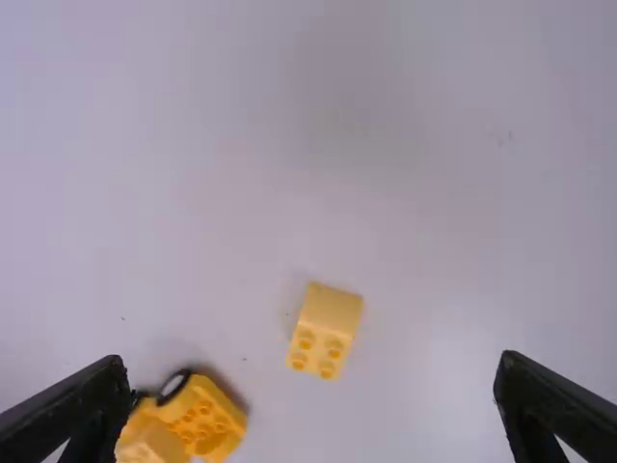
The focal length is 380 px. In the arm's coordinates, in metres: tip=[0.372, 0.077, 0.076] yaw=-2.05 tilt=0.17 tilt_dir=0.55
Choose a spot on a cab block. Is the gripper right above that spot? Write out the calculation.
Cab block: pixel (157, 443)
Spot straight below the gripper: (343, 224)
Error right in the picture ≈ -0.115 m
Error up in the picture ≈ -0.142 m
Picture right, in the arm's axes = (cos(yaw), sin(yaw)) = (cos(-2.05), sin(-2.05)) = (-0.461, -0.887)
Picture up, in the arm's axes = (-sin(yaw), cos(yaw)) = (0.887, -0.461)
Move = error right × picture right + error up × picture up = -0.115 × (-0.461, -0.887) + (-0.142) × (0.887, -0.461) = (-0.073, 0.167) m
Target = tip + move = (0.372, 0.077) + (-0.073, 0.167) = (0.299, 0.244) m
Length of the move = √((-0.073)² + 0.167²) = 0.182 m
Lined up (within 0.02 m)? 0.182 ≥ 0.02, so no
